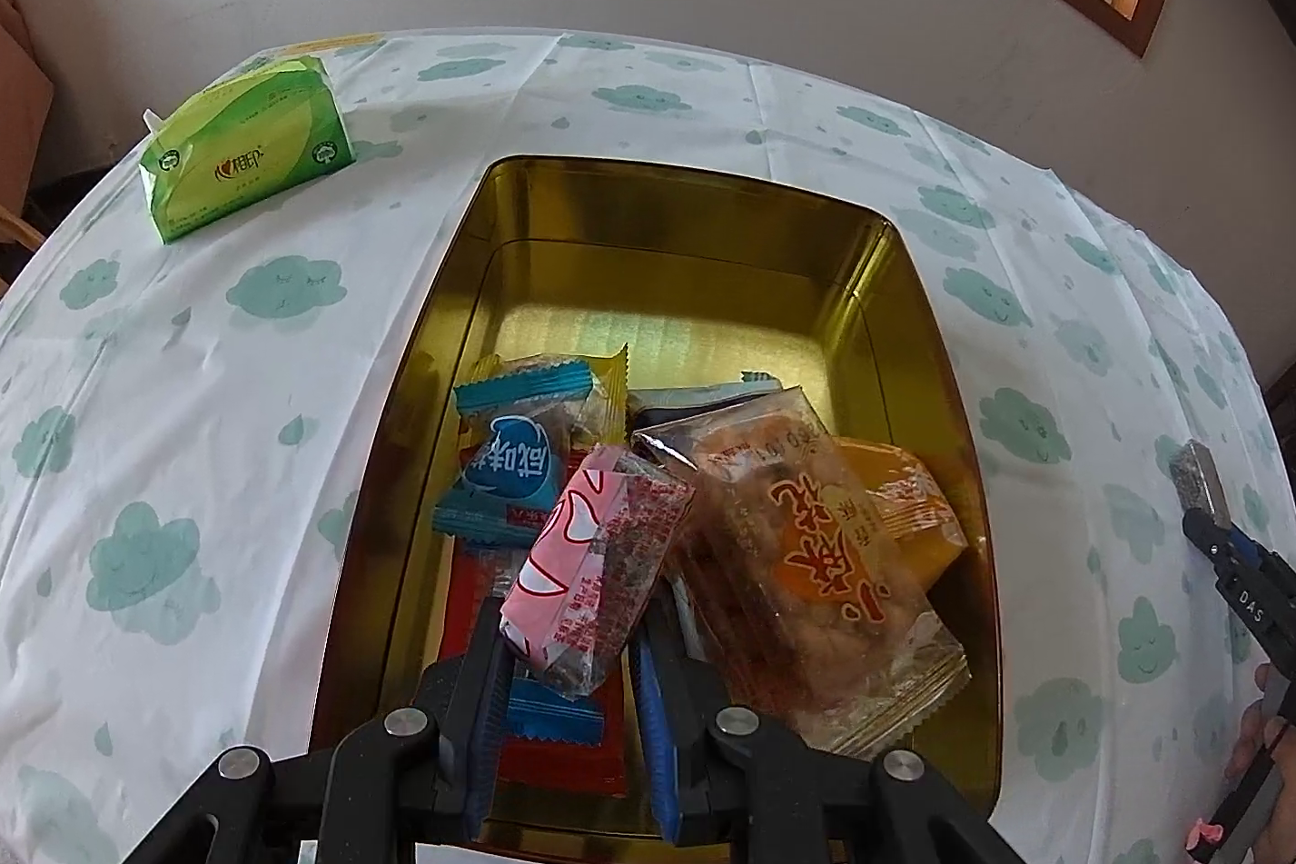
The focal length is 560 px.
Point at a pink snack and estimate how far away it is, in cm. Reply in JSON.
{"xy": [574, 603], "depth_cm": 10.2}
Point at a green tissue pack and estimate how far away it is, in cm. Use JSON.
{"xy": [261, 132], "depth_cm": 24.1}
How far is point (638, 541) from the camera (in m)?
0.109
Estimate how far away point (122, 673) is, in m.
0.152
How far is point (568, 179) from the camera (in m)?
0.210
